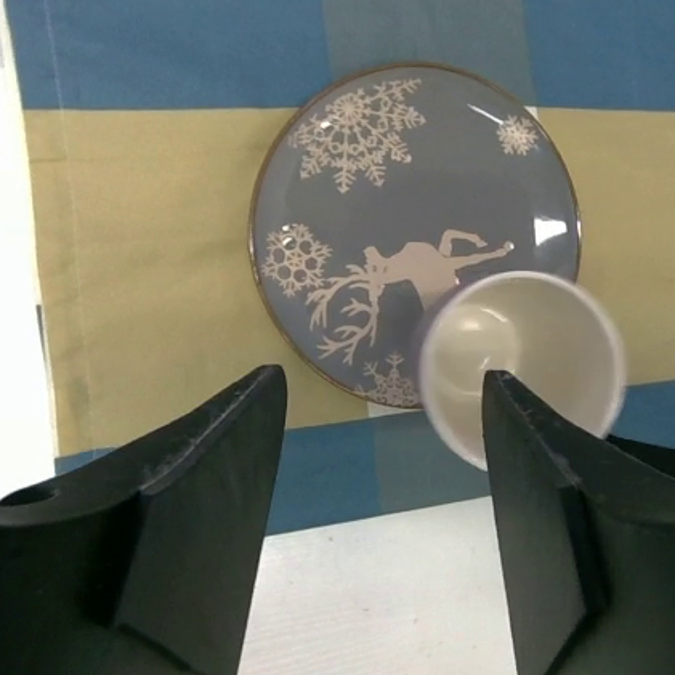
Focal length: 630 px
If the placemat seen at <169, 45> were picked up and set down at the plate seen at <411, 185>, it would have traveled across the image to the right.
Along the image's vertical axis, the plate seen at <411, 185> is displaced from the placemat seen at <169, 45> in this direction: down.
